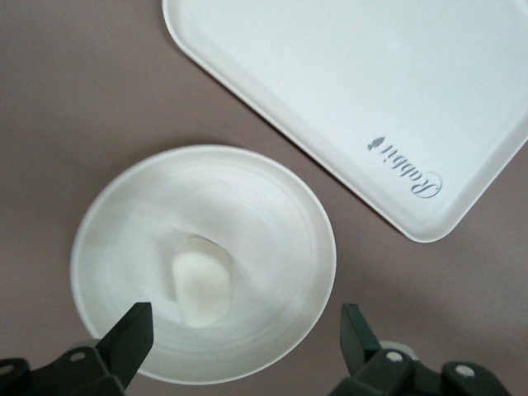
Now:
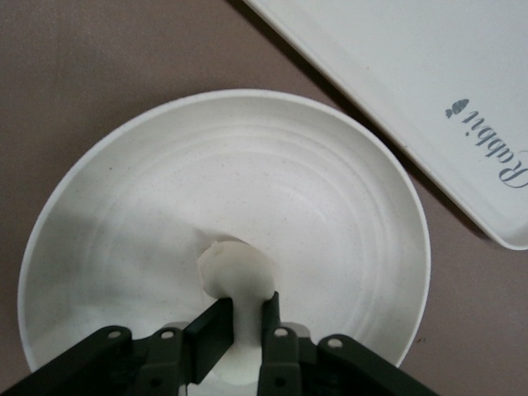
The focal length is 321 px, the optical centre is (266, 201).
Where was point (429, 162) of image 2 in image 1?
[356, 180]
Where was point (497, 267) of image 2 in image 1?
[412, 255]
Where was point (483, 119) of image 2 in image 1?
[396, 150]
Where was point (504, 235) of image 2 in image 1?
[414, 232]
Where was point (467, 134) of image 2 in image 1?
[384, 161]
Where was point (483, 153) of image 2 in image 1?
[398, 174]
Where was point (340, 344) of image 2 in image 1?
on the gripper
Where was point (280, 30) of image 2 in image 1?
[247, 98]
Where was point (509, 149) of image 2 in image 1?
[418, 171]
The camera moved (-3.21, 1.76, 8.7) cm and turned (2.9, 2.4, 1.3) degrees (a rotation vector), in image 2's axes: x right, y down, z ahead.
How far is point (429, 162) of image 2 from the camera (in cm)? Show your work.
In image 1: (356, 180)
Lens distortion: small
Corrected for the turn = (356, 180) rotated by (-2.9, -2.4, -1.3) degrees = (341, 195)
Parallax in x = 341 - 429 = -88 px
Pixels from centre = 341 - 266 = 75 px
Depth = (focal length × move right - pixels from centre × move ahead) / parallax = (321 × (-3.21) - 75 × 8.7) / (-88) = (-1030.41 - 652.5) / (-88) = -1682.91 / (-88) = 19.1 cm
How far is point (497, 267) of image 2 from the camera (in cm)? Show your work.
In image 1: (412, 255)
Lens distortion: small
Corrected for the turn = (412, 255) rotated by (-2.9, -2.4, -1.3) degrees = (399, 268)
Parallax in x = 399 - 497 = -98 px
Pixels from centre = 399 - 266 = 133 px
Depth = (focal length × move right - pixels from centre × move ahead) / parallax = (321 × (-3.21) - 133 × 8.7) / (-98) = (-1030.41 - 1157.1) / (-98) = -2187.51 / (-98) = 22.3 cm
